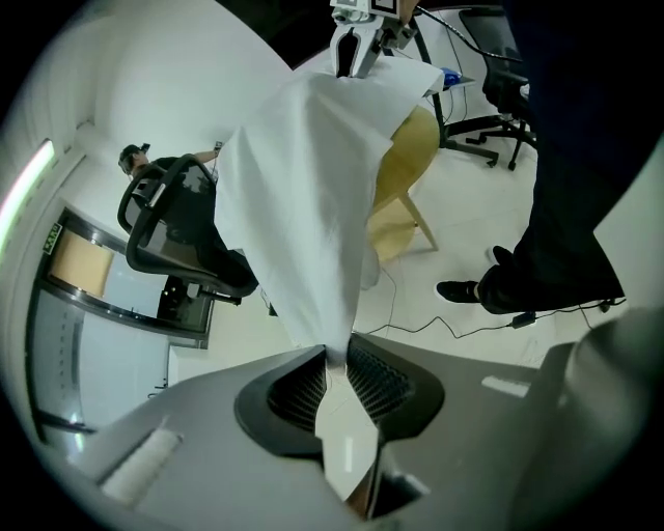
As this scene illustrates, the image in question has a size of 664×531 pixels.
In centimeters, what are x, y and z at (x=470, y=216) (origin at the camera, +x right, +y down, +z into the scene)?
(82.3, -27.0, 75.0)

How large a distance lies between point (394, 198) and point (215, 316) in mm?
2774

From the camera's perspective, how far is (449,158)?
36.28 inches

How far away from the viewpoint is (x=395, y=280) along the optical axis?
880 millimetres

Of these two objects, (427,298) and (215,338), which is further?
(215,338)

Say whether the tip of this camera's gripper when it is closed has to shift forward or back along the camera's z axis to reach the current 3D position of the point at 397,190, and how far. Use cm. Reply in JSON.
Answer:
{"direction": "forward", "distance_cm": 13.3}

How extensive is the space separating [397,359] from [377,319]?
2.853 ft

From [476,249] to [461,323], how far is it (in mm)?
408

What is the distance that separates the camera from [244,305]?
1641mm

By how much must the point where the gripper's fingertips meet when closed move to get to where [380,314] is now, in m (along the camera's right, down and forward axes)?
(0.258, 0.257, 0.745)

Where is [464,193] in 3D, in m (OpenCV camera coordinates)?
(0.854, -0.443, 0.806)

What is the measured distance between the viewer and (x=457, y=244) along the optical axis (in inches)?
29.72

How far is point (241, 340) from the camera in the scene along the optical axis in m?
1.476

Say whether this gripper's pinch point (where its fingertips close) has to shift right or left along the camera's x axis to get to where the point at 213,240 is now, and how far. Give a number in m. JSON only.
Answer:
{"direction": "left", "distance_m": 0.588}

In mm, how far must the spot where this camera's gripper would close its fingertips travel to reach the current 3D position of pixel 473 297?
771

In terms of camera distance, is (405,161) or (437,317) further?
(437,317)

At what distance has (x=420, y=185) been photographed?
993 mm

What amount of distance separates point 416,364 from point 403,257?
0.930 metres

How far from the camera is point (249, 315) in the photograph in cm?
153.1

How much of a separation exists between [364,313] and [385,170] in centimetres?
81.1

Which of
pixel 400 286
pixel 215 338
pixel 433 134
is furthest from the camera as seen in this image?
pixel 215 338

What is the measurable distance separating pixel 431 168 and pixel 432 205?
0.365 metres

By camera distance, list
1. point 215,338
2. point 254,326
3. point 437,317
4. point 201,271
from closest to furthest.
point 201,271 → point 437,317 → point 254,326 → point 215,338

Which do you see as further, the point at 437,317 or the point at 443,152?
the point at 443,152

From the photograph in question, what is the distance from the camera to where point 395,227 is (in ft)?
2.221

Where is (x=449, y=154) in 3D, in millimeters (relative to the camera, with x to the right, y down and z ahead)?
(918, -850, 929)

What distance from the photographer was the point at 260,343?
1306 mm
